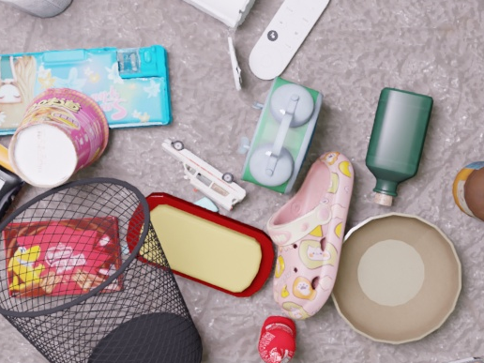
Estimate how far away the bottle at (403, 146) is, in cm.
98.9
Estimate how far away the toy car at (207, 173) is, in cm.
100.2
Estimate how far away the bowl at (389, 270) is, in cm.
100.8
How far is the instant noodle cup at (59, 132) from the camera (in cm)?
93.2
